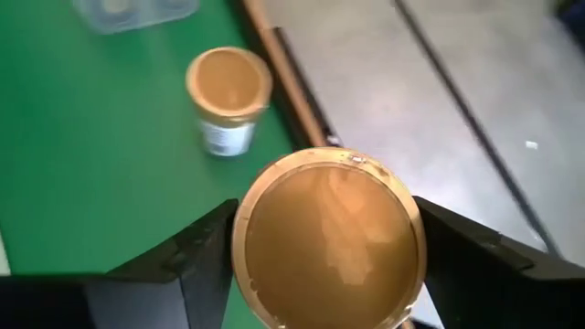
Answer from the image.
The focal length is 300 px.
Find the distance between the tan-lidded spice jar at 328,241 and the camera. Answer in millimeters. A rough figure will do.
89 mm
